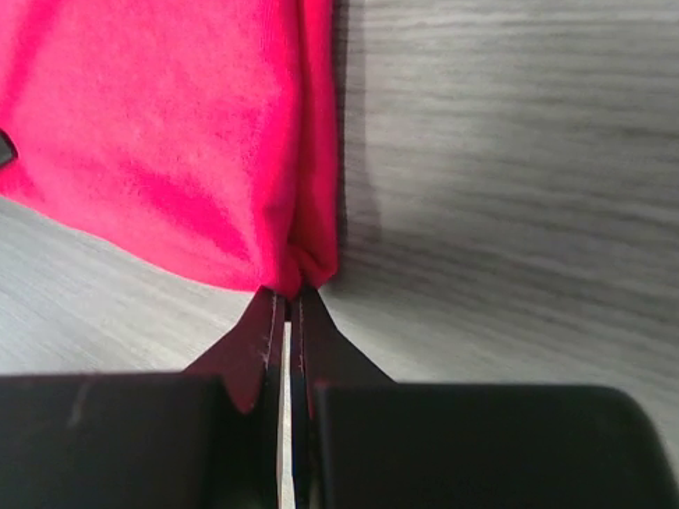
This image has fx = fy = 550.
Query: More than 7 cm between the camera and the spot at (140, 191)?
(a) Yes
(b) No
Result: (a) Yes
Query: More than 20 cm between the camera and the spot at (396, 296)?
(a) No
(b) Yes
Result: (a) No
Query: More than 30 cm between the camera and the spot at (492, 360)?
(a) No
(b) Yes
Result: (a) No
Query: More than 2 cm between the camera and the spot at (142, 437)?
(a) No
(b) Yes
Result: (b) Yes
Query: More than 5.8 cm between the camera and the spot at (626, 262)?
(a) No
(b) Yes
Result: (b) Yes
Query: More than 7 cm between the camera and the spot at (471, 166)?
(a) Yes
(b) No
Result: (a) Yes
